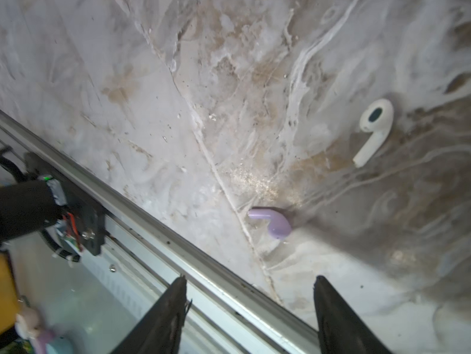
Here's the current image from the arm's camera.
Q1. The arm must reach the white earbud at (372, 129), starting from the loose lavender earbud at (273, 223); which direction across the image is that, right or left?
A1. right

Q2. Does the left half of the photo contain more or less of the white earbud at (372, 129) than the right half?
A2. less

